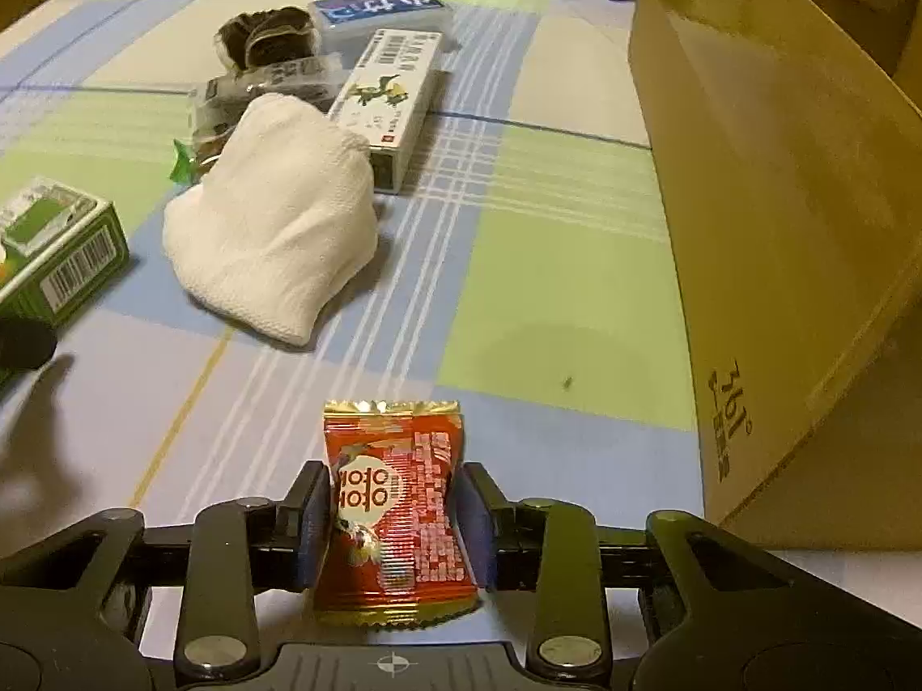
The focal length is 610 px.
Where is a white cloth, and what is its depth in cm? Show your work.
Pixel: (265, 241)
Edges: (211, 307), (346, 129)
Size in pixels = √((346 - 211)² + (307 - 129)²) = 223 px
True size ≈ 8.1 cm
Distance from the camera = focal length × true size / size in pixels = 610 × 8.1 / 223 = 22.2 cm
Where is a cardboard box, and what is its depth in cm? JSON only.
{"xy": [845, 135], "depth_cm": 9.9}
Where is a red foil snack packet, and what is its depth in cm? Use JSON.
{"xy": [395, 562], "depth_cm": 13.3}
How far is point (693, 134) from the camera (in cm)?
21.6
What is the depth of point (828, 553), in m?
0.149
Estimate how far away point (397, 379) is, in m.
0.201
